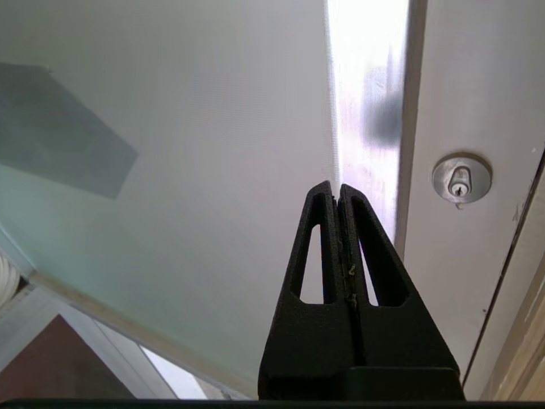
Depth reading at pixel column 476, row 74? Measure in centimeters. Answer in a sentence.
Pixel column 476, row 74 appears at a camera distance of 25.6 cm.
Which object, pixel column 50, row 240 or pixel column 479, row 121, has more distance to the camera? Answer in a sentence.
Ranking pixel column 50, row 240 and pixel column 479, row 121 by depth, the farther comes out as pixel column 50, row 240.
how far is pixel column 453, row 170 from pixel column 439, row 129 in real life
Measure in centimeters. Answer in a sentence.
The vector from pixel column 439, row 129 to pixel column 453, row 170 has a length of 3.9 cm.
which one is more distant pixel column 437, row 74 or pixel column 484, row 296
Answer in a sentence.
From the camera's viewpoint, the farther of pixel column 437, row 74 and pixel column 484, row 296 is pixel column 484, row 296.
Quick one: depth of the round silver keyhole located at column 460, row 179? Measure in centimeters. Answer in a sentence.
Seen from the camera, the round silver keyhole located at column 460, row 179 lies at a depth of 30.3 cm.
For this image, is pixel column 453, row 170 less than 20 cm away from the camera?
no
